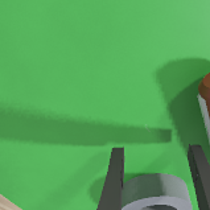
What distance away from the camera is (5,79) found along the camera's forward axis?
0.112 meters

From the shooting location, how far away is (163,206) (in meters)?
0.161

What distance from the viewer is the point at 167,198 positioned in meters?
0.129

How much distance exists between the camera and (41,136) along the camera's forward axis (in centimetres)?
13.2
